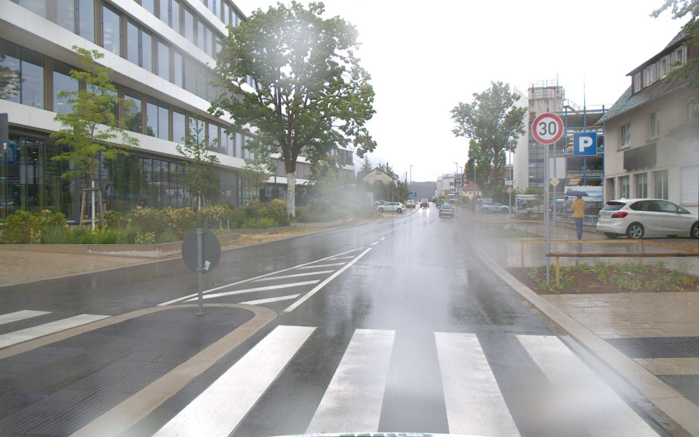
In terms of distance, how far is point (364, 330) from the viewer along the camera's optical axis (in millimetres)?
7046

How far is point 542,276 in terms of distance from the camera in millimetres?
11827

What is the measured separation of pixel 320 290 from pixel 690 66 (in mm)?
14733

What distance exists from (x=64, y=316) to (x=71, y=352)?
2.03m

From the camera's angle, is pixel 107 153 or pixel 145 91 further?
pixel 145 91

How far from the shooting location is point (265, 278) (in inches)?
452

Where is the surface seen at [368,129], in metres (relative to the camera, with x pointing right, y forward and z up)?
(0.91, 40.65, 5.64)

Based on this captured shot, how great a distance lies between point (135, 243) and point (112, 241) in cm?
68

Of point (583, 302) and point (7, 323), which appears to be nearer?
point (7, 323)

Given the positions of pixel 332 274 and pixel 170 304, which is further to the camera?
pixel 332 274

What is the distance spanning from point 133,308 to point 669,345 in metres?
6.61

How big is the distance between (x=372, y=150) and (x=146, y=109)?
62.1 feet

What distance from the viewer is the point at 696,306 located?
8.58m

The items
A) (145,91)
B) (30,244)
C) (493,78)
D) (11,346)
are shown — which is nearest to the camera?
(11,346)

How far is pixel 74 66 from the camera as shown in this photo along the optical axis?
1916 cm

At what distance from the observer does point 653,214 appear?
22.7 meters

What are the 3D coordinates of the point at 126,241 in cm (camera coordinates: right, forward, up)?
(-625, 1604, -70)

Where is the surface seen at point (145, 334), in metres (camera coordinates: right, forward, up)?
(-2.30, 6.45, -1.25)

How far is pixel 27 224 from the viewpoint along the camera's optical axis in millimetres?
17163

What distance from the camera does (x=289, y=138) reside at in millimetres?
38364

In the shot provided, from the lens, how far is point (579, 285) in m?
10.5

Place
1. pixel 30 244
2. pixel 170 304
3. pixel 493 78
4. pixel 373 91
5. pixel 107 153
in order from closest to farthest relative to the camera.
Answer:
pixel 170 304, pixel 493 78, pixel 30 244, pixel 107 153, pixel 373 91

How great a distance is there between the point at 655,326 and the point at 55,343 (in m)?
6.96
